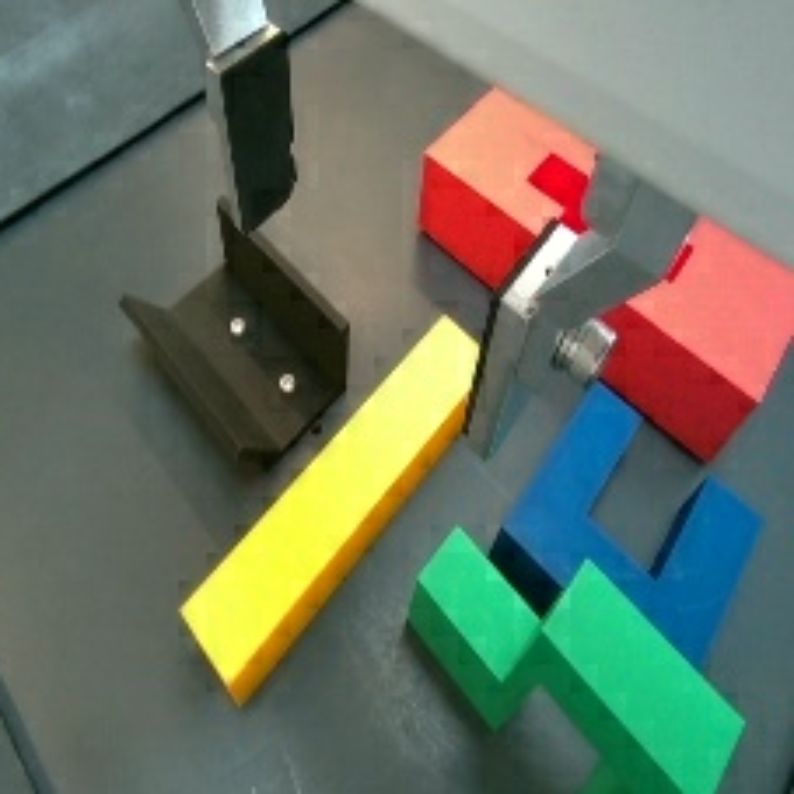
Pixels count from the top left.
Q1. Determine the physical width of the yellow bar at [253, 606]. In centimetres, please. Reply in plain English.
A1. The yellow bar at [253, 606] is roughly 5.1 cm across.

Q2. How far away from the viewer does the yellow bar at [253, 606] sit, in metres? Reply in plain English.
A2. The z-distance from the camera to the yellow bar at [253, 606] is 0.259 m.

